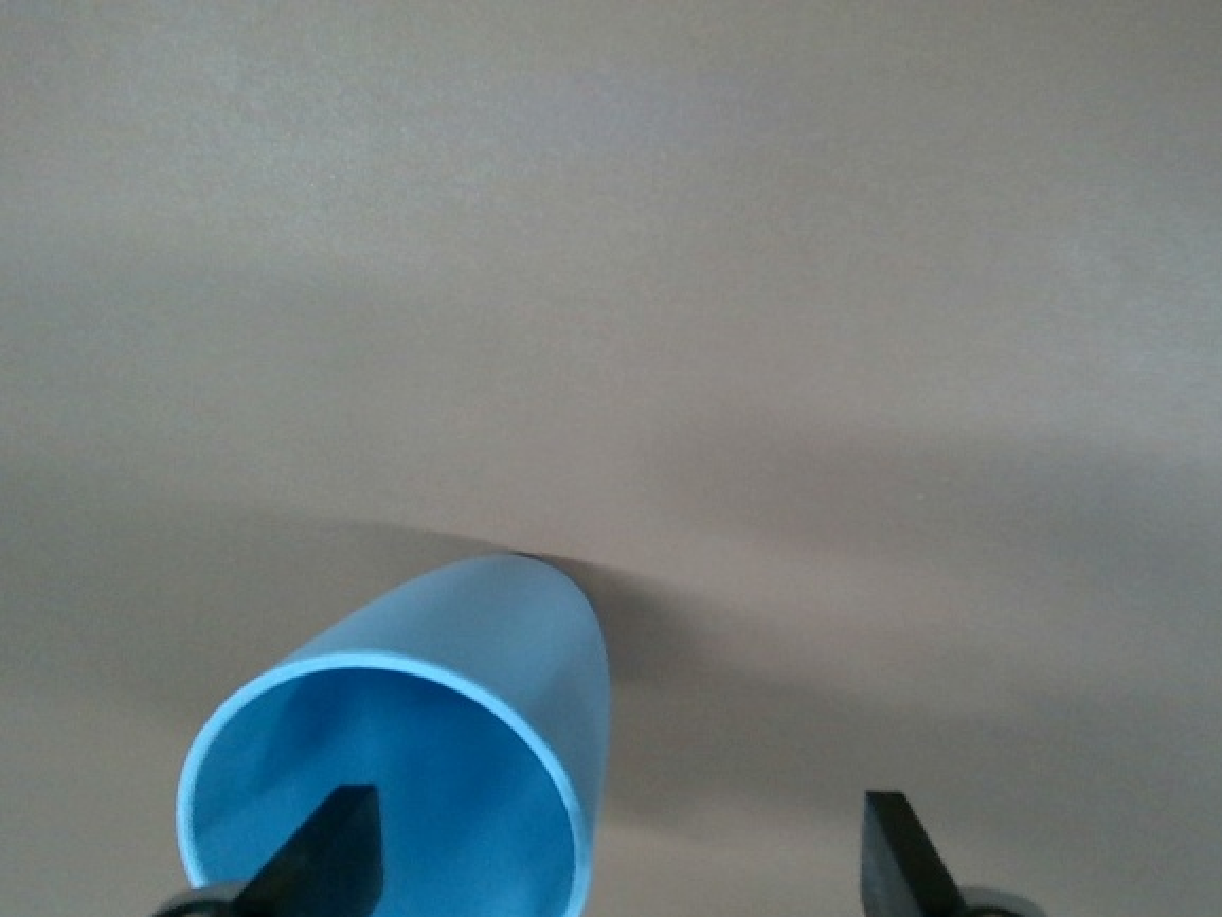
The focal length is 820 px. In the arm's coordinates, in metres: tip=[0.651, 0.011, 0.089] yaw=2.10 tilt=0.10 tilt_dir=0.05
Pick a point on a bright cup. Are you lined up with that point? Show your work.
Bright cup: pixel (496, 831)
Spot straight below the gripper: (659, 643)
Error right in the image ≈ -0.039 m
Error up in the image ≈ -0.033 m
Image right, in the arm's axes = (cos(yaw), sin(yaw)) = (cos(2.10), sin(2.10)) = (-0.505, 0.863)
Image up, in the arm's axes = (-sin(yaw), cos(yaw)) = (-0.863, -0.505)
Move = error right × image right + error up × image up = -0.039 × (-0.505, 0.863) + (-0.033) × (-0.863, -0.505) = (0.048, -0.017) m
New position = tip + move = (0.651, 0.011) + (0.048, -0.017) = (0.699, -0.006) m
Distance to move = √(0.048² + (-0.017)²) = 0.051 m
Lined up (within 0.02 m)? 0.051 ≥ 0.02, so no
